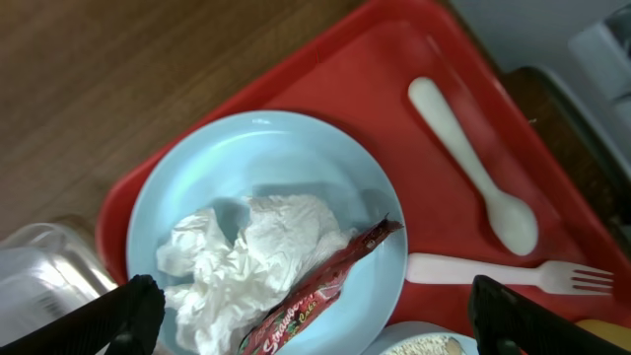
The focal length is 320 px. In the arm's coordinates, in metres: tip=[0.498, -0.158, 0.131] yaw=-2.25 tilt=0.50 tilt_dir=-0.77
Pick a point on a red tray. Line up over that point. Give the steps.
Red tray: pixel (399, 40)
Spot straight below the gripper: (306, 238)
Gap right in the picture ≈ 0.069 m
Gap up in the picture ≈ 0.142 m
Picture right, in the arm's axes = (cos(yaw), sin(yaw)) = (cos(-2.25), sin(-2.25)) = (-0.628, -0.778)
Picture up, in the arm's axes = (-sin(yaw), cos(yaw)) = (0.778, -0.628)
Move = gap right × picture right + gap up × picture up = 0.069 × (-0.628, -0.778) + 0.142 × (0.778, -0.628) = (0.067, -0.143) m
Goal = tip + move = (0.498, -0.158) + (0.067, -0.143) = (0.565, -0.301) m
Distance to move = √(0.067² + (-0.143)²) = 0.158 m
Lined up already (within 0.02 m)? 0.158 ≥ 0.02, so no
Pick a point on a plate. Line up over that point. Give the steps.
Plate: pixel (263, 153)
Spot straight below the gripper: (306, 238)
Gap right in the picture ≈ -0.030 m
Gap up in the picture ≈ 0.057 m
Picture right, in the arm's axes = (cos(yaw), sin(yaw)) = (cos(-2.25), sin(-2.25)) = (-0.628, -0.778)
Picture up, in the arm's axes = (-sin(yaw), cos(yaw)) = (0.778, -0.628)
Move = gap right × picture right + gap up × picture up = -0.030 × (-0.628, -0.778) + 0.057 × (0.778, -0.628) = (0.063, -0.012) m
Goal = tip + move = (0.498, -0.158) + (0.063, -0.012) = (0.561, -0.170) m
Distance to move = √(0.063² + (-0.012)²) = 0.064 m
Lined up already (within 0.02 m)? 0.064 ≥ 0.02, so no
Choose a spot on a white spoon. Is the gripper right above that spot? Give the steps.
White spoon: pixel (511, 216)
Spot straight below the gripper: (306, 238)
Gap right in the picture ≈ 0.152 m
Gap up in the picture ≈ 0.012 m
Picture right, in the arm's axes = (cos(yaw), sin(yaw)) = (cos(-2.25), sin(-2.25)) = (-0.628, -0.778)
Picture up, in the arm's axes = (-sin(yaw), cos(yaw)) = (0.778, -0.628)
Move = gap right × picture right + gap up × picture up = 0.152 × (-0.628, -0.778) + 0.012 × (0.778, -0.628) = (-0.086, -0.126) m
Goal = tip + move = (0.498, -0.158) + (-0.086, -0.126) = (0.412, -0.284) m
Distance to move = √((-0.086)² + (-0.126)²) = 0.153 m
Lined up (within 0.02 m)? 0.153 ≥ 0.02, so no
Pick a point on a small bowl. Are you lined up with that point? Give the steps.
Small bowl: pixel (399, 333)
Spot straight below the gripper: (306, 238)
Gap right in the picture ≈ 0.063 m
Gap up in the picture ≈ -0.065 m
Picture right, in the arm's axes = (cos(yaw), sin(yaw)) = (cos(-2.25), sin(-2.25)) = (-0.628, -0.778)
Picture up, in the arm's axes = (-sin(yaw), cos(yaw)) = (0.778, -0.628)
Move = gap right × picture right + gap up × picture up = 0.063 × (-0.628, -0.778) + (-0.065) × (0.778, -0.628) = (-0.090, -0.008) m
Goal = tip + move = (0.498, -0.158) + (-0.090, -0.008) = (0.408, -0.166) m
Distance to move = √((-0.090)² + (-0.008)²) = 0.090 m
Lined up (within 0.02 m)? 0.090 ≥ 0.02, so no
